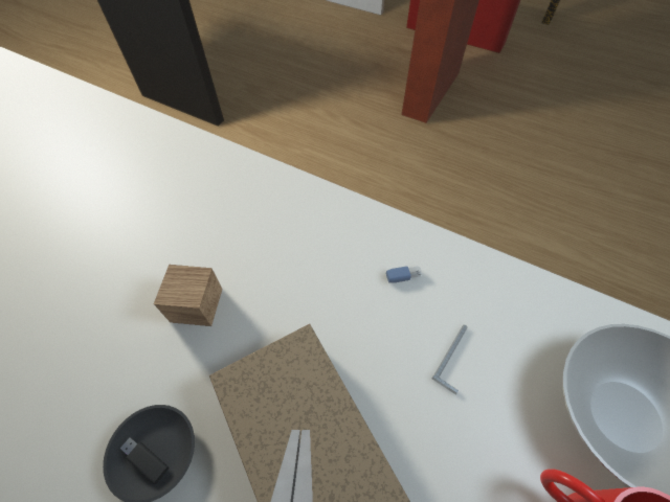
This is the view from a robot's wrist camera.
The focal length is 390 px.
Question: Would you say the hex key near (446,360) is behind the box near (303,401), depth-wise, from the camera's view?
A: No B: Yes
Answer: B

Question: Would you say the plug near (402,274) is behind the bowl near (158,437), depth-wise, from the camera's view?
A: No B: Yes
Answer: B

Question: Would you say the cube near (188,295) is behind the spot at (217,146), depth-wise, from the camera's view?
A: No B: Yes
Answer: A

Question: Would you say the spot at (82,150) is behind the spot at (164,283), depth-wise, from the camera's view?
A: Yes B: No
Answer: A

Question: Would you say the spot at (481,22) is behind the spot at (138,214), depth-wise, from the camera's view?
A: No B: Yes
Answer: B

